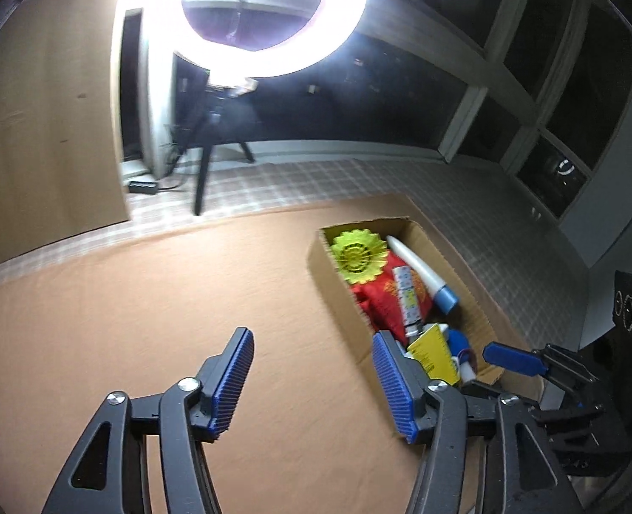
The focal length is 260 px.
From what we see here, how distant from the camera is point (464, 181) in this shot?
2.741 feet

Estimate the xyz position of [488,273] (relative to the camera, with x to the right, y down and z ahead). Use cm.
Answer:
(39.1, 3.5, 50.0)

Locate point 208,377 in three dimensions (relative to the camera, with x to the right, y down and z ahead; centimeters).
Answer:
(-3.7, 4.0, 7.6)

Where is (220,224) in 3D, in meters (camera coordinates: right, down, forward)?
(-0.151, -0.053, 0.395)

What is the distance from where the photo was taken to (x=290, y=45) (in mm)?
249

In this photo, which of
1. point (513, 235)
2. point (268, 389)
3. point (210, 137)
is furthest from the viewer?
point (513, 235)

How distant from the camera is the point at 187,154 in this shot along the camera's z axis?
1.478ft

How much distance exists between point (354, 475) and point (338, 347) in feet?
0.525

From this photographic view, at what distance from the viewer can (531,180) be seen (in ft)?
3.719

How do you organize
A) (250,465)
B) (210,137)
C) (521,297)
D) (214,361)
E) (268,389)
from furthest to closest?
(521,297)
(210,137)
(268,389)
(250,465)
(214,361)

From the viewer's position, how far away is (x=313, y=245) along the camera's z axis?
345mm

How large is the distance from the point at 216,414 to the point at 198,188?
39.4 centimetres

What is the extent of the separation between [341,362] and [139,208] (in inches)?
16.23

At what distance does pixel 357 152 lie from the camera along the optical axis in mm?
694

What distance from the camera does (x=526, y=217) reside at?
0.870 m

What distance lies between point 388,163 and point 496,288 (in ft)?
1.497

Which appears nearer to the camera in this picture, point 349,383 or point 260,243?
point 349,383

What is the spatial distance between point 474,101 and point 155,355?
1.121m

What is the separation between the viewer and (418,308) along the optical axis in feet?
0.999

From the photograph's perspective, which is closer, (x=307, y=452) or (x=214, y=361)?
(x=214, y=361)

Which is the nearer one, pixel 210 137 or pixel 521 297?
pixel 210 137

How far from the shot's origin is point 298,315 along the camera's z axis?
0.325 meters

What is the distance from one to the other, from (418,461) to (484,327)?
0.204 metres
